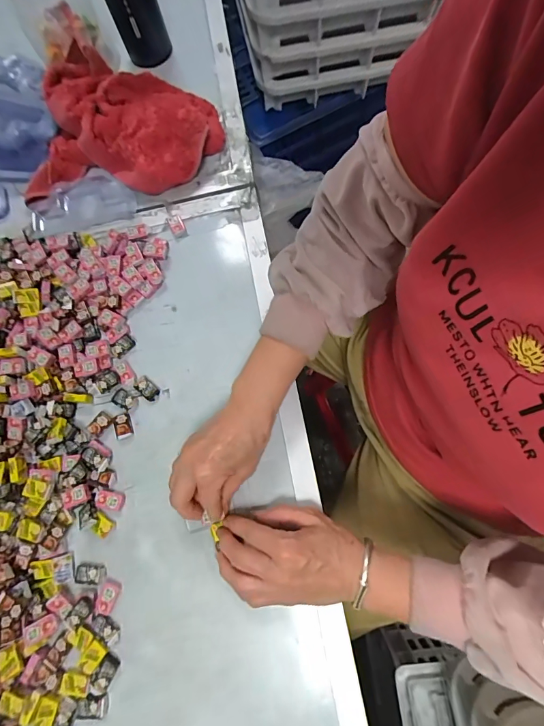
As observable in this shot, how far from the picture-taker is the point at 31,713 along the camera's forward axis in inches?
13.74

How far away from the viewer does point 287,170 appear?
0.571m

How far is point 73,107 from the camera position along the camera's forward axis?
471 millimetres

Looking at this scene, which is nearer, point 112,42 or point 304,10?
point 112,42

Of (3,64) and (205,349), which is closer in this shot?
(205,349)

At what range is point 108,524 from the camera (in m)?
0.392

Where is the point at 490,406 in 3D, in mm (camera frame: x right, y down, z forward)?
(133, 26, 233)

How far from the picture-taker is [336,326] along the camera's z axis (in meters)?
0.354

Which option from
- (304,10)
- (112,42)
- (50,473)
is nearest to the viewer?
(50,473)

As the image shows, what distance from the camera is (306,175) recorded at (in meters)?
0.563

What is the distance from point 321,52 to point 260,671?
0.907 meters

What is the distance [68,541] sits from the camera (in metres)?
0.398

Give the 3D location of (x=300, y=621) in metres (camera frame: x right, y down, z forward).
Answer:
(0.028, 0.253, 0.375)

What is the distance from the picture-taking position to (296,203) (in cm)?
57.3

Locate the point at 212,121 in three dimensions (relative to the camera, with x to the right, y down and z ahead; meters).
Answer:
(-0.075, -0.304, 0.480)

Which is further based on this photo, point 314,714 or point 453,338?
point 314,714

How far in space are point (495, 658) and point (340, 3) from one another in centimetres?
85.9

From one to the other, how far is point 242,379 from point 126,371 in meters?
0.153

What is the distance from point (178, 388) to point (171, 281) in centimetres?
13.2

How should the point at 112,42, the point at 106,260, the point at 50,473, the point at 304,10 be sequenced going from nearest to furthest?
1. the point at 50,473
2. the point at 106,260
3. the point at 112,42
4. the point at 304,10

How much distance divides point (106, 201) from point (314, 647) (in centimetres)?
55.8

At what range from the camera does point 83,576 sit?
15.02 inches

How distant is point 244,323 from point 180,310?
8.0cm
